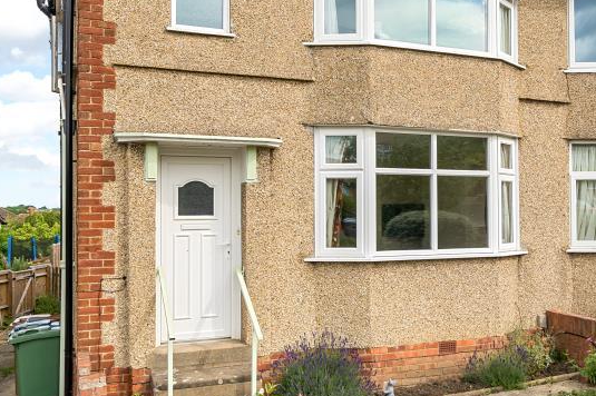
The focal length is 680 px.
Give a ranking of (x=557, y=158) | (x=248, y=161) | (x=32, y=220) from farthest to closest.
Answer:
1. (x=32, y=220)
2. (x=557, y=158)
3. (x=248, y=161)

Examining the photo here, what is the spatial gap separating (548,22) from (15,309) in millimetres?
14133

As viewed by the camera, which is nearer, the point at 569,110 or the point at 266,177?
the point at 266,177

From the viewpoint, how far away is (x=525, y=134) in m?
9.14

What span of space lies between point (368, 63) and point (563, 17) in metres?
3.46

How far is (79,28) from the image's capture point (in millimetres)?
7388

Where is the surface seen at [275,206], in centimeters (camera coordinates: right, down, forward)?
(-24, 9, 793)

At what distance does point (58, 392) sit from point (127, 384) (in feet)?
5.33

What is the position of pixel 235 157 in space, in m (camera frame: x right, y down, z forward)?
(-0.70, -0.48, 8.13)

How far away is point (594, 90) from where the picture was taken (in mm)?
9283

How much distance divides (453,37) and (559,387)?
4.45 m

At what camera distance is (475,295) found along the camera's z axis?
27.7ft

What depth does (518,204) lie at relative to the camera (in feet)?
29.6

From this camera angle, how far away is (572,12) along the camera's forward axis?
30.7ft

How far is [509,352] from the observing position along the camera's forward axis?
8304mm

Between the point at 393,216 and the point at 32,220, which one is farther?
the point at 32,220

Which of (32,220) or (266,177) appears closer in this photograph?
(266,177)

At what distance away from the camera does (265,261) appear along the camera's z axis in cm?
790

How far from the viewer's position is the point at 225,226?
8.11 metres

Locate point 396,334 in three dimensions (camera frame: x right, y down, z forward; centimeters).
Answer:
(117, 161, 808)

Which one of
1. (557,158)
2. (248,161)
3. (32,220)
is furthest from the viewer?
(32,220)

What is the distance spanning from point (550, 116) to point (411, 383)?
4220mm

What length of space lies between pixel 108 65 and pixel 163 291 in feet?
7.99
